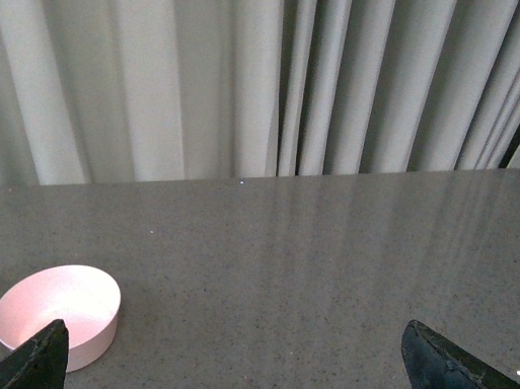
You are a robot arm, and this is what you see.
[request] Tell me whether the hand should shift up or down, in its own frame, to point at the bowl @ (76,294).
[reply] down
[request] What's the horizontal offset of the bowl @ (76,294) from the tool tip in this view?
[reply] 14.6 cm to the left
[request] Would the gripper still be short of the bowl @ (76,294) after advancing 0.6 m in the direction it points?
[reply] no
